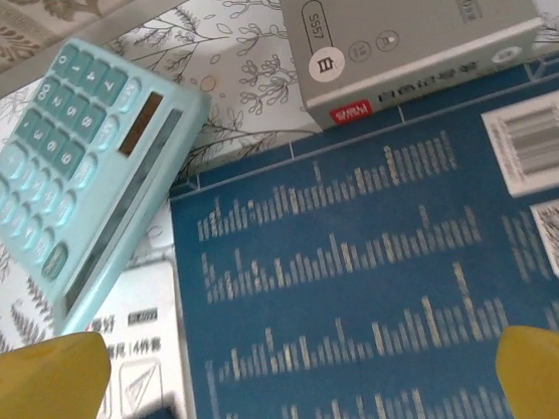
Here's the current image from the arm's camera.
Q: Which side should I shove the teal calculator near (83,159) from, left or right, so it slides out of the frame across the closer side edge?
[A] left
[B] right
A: B
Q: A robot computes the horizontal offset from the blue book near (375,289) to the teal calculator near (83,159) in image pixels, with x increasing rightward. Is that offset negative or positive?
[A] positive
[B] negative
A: B
